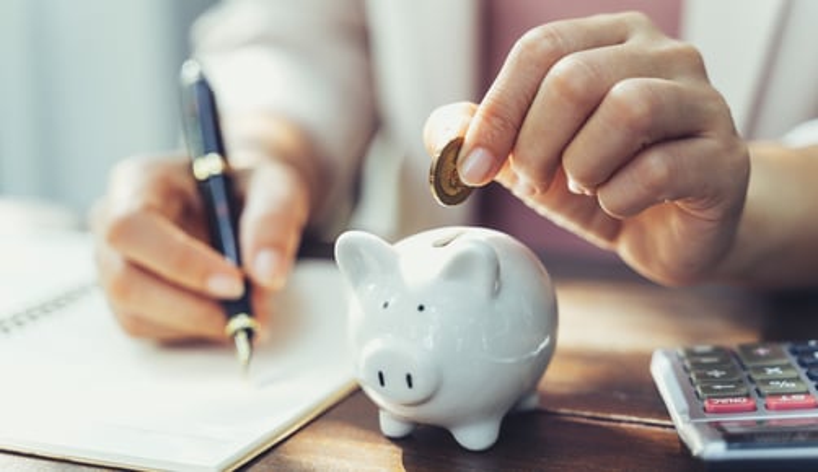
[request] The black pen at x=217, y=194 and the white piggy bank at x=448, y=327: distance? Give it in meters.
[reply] 0.226 m
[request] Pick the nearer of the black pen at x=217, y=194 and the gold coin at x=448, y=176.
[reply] the gold coin
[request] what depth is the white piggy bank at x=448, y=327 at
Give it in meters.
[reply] 0.490 m
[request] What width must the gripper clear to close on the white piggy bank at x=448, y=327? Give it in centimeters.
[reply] 7.9 cm
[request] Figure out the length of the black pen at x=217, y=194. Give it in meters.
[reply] 0.147 m
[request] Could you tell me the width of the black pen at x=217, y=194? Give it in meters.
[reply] 0.014 m
